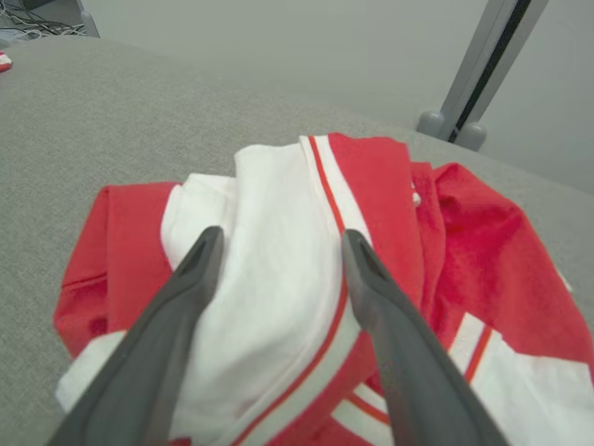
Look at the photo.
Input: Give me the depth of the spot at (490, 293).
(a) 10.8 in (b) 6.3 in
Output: b
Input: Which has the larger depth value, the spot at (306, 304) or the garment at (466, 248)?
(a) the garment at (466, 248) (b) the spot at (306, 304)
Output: a
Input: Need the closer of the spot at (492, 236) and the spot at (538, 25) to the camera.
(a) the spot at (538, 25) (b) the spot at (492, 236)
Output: b
